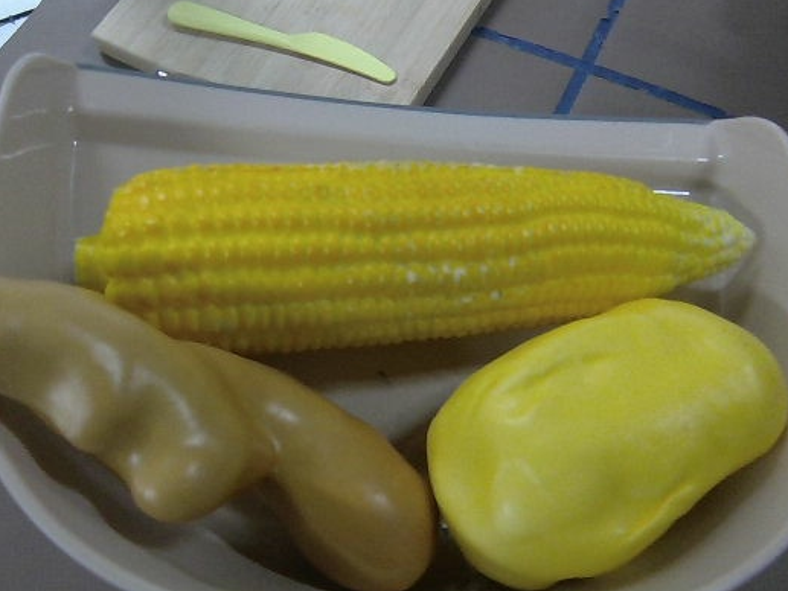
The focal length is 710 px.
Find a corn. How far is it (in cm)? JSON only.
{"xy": [237, 256], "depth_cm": 16.7}
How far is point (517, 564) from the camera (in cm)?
15.5
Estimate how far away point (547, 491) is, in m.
0.152
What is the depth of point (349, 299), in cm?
17.6
